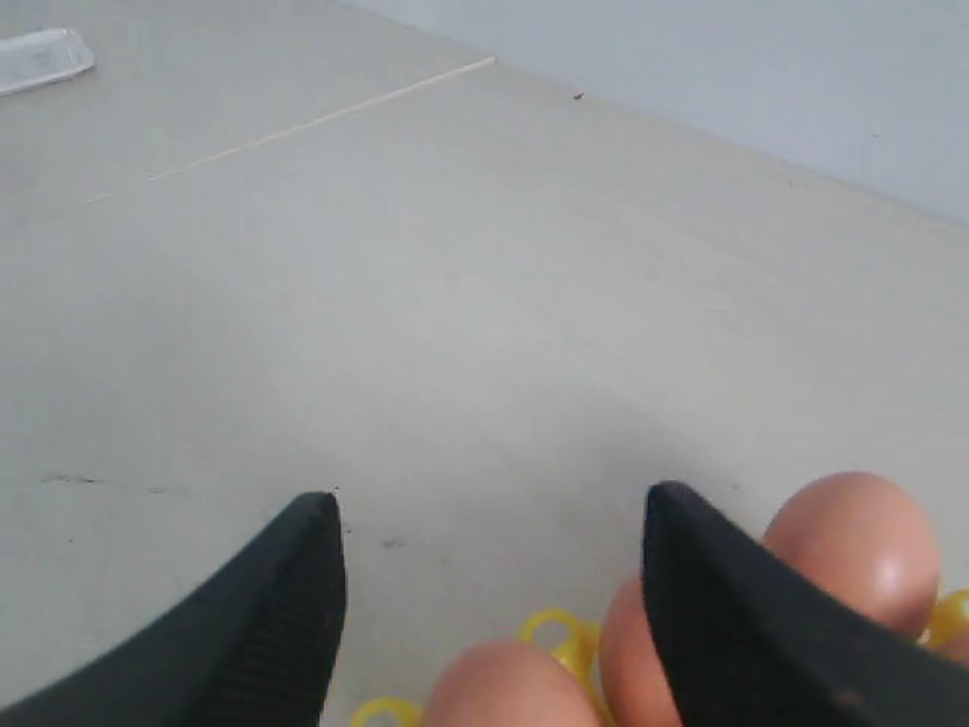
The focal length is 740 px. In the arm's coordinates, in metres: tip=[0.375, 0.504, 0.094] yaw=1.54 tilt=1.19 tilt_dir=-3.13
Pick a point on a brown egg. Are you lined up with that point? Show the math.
Brown egg: pixel (853, 530)
Going straight down, the gripper lands at: (511, 695)
Gap right in the picture ≈ 0.086 m
Gap up in the picture ≈ 0.040 m
Picture right, in the arm's axes = (cos(yaw), sin(yaw)) = (cos(1.54), sin(1.54)) = (0.031, 1.000)
Picture up, in the arm's axes = (-sin(yaw), cos(yaw)) = (-1.000, 0.031)
Move = gap right · picture right + gap up · picture up = 0.086 · (0.031, 1.000) + 0.040 · (-1.000, 0.031) = (-0.037, 0.087) m
New position = tip + move = (0.375, 0.504) + (-0.037, 0.087) = (0.338, 0.591) m
Distance to move = √((-0.037)² + 0.087²) = 0.095 m
Lined up (within 0.02 m)? 0.095 ≥ 0.02, so no
